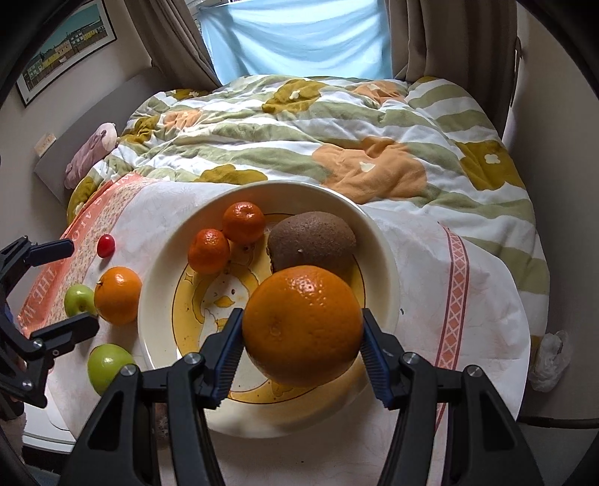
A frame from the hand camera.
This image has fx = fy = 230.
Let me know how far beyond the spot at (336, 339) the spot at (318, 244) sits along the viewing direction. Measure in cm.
5.7
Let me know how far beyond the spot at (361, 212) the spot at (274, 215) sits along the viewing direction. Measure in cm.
4.8
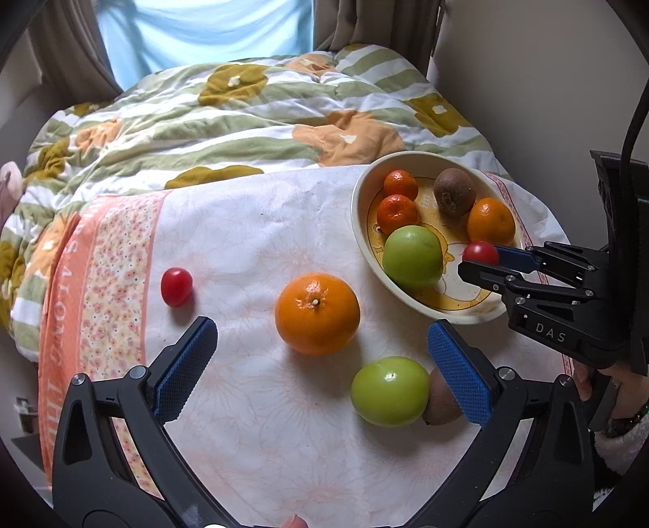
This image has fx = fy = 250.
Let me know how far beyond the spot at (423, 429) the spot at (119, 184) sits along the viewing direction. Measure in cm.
35.7
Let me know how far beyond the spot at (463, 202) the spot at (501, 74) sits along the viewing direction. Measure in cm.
36.4
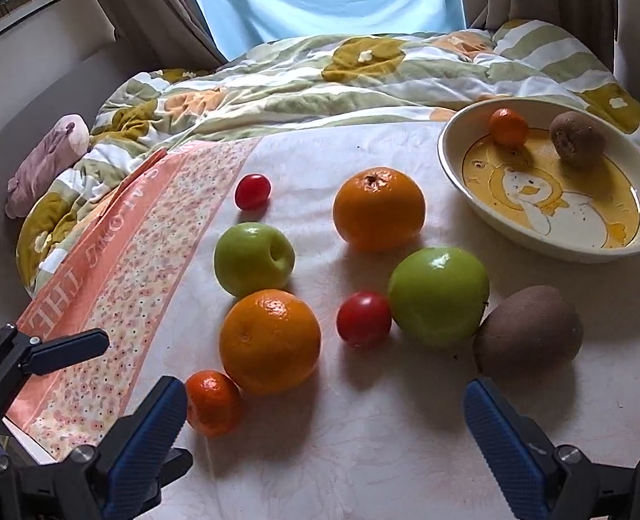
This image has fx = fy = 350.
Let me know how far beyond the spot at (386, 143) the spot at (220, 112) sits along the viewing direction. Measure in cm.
62.0
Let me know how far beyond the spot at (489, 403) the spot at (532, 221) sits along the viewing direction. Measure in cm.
12.2
